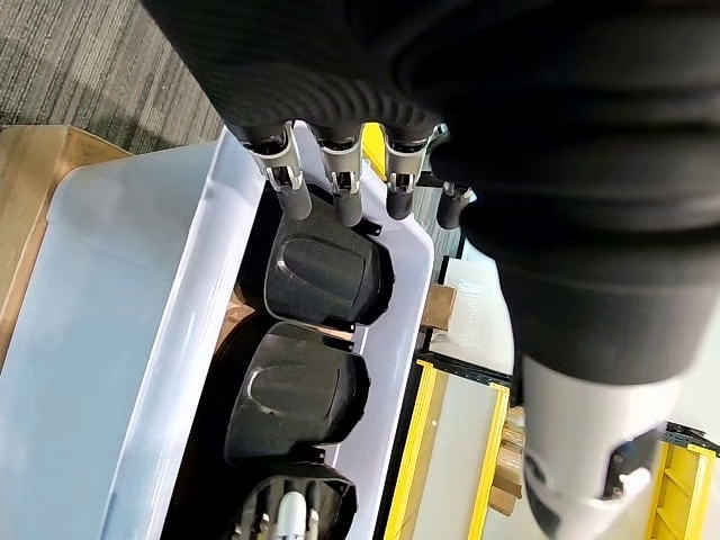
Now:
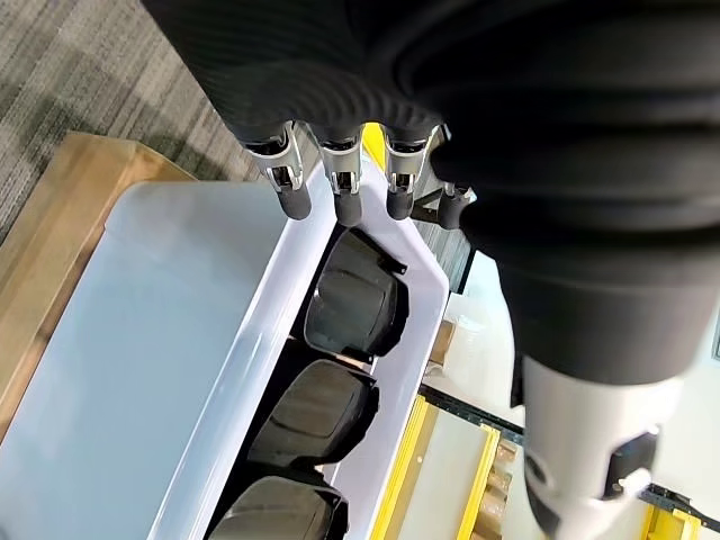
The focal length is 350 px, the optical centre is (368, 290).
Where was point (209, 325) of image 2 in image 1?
[150, 308]
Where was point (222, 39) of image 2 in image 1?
on the gripper
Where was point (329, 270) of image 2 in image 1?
[293, 237]
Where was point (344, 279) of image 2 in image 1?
[314, 246]
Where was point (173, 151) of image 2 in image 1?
[125, 136]
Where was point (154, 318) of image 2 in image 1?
[100, 309]
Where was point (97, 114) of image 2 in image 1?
[33, 104]
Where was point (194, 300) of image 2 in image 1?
[134, 284]
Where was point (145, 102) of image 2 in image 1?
[85, 86]
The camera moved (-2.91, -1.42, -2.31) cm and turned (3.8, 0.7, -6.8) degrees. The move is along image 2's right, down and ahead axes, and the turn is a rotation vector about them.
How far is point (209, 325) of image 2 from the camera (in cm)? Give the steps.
Same point in image 1: (150, 308)
Lens distortion: small
Without the rotation = (150, 308) rotated by (-3.8, -0.7, 6.8) degrees = (141, 305)
Disparity in x = 141 - 209 = -68 px
Pixels from centre = 141 - 368 = -227 px
Depth = (focal length * move right - pixels from centre * move ahead) / disparity = (350 * (-2.91) - (-227) * (-2.31)) / (-68) = (-1018.5 - 524.37) / (-68) = -1542.87 / (-68) = 22.7 cm
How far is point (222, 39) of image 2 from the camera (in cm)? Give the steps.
Same point in image 1: it moves with the camera, so can't triangulate
Depth by eye ~ 6.5 cm
